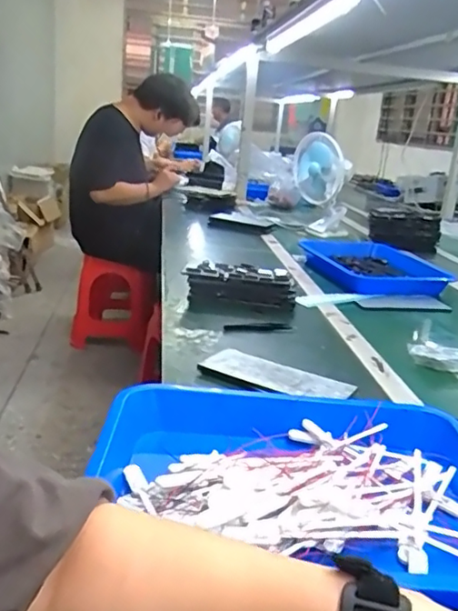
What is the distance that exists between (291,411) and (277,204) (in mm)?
1608

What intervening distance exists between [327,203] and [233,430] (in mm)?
1197

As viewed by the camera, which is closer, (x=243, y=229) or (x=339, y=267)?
(x=339, y=267)

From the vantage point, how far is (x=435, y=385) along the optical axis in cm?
82.5

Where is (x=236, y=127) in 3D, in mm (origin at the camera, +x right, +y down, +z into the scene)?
(37, -848, 2677)

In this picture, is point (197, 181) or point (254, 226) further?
point (197, 181)

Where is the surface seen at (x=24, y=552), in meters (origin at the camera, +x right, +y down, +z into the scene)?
(-0.103, 0.124, 0.289)

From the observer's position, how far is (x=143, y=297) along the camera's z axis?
95.75 inches

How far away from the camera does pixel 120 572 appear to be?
0.32 m

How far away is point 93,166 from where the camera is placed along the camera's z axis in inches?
87.27

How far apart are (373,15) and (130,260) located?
1.28 meters

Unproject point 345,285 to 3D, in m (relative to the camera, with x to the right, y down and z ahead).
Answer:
(0.253, -0.042, 1.219)

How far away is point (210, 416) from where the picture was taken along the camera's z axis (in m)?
0.62

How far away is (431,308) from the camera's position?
3.689 feet

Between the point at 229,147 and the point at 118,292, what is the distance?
923mm

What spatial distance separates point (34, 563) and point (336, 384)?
50.8 centimetres

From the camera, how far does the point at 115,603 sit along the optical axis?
31.0 cm

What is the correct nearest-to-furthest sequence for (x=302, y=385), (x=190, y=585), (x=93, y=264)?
(x=190, y=585), (x=302, y=385), (x=93, y=264)

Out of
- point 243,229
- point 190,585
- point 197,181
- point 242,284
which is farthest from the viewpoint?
point 197,181

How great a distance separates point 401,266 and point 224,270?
50.4 cm

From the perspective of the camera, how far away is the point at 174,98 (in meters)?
2.25

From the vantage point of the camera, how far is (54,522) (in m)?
0.31
